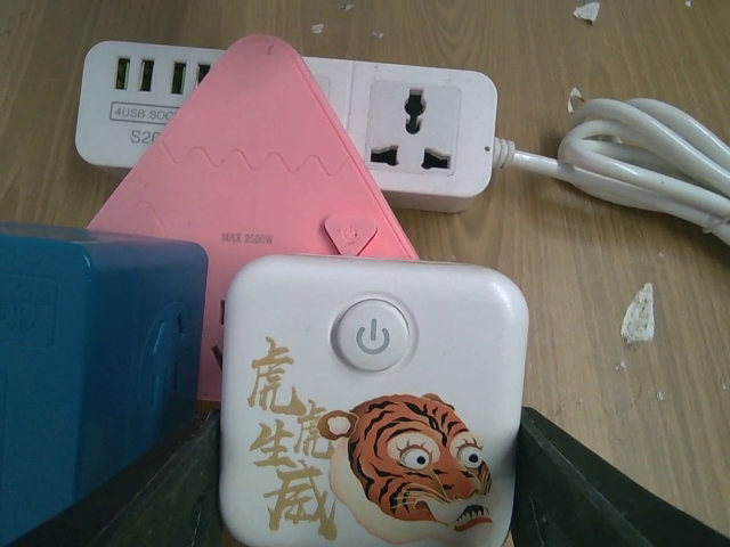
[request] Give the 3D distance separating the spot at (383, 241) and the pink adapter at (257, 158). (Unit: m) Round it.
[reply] 0.05 meters.
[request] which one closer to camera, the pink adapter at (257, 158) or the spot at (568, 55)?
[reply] The pink adapter at (257, 158).
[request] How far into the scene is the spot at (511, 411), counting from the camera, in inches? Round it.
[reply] 3 inches.
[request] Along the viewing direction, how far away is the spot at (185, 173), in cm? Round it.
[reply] 14 centimeters.
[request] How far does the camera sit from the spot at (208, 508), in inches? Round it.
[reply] 3 inches.
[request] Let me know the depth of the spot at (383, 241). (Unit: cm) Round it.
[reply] 13 centimeters.
